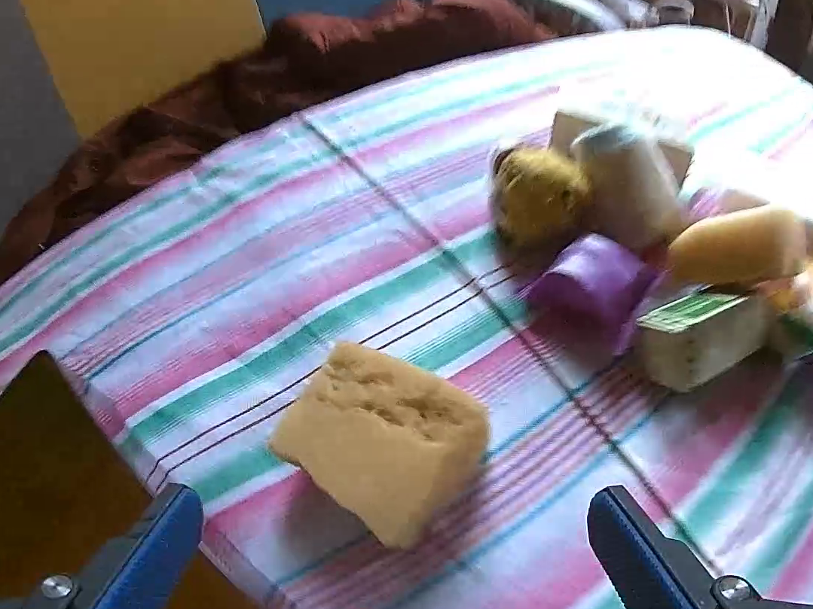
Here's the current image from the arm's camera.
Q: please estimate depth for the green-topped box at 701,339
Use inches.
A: 6.7 inches.
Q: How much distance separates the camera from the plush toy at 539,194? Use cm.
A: 22.2 centimeters.
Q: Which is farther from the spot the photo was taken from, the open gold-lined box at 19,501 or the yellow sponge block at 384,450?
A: The open gold-lined box.
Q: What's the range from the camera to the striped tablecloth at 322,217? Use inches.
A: 10.6 inches.
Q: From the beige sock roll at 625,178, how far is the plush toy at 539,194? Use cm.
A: 5.1 centimeters.
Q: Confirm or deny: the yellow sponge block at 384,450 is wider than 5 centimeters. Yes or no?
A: Yes.
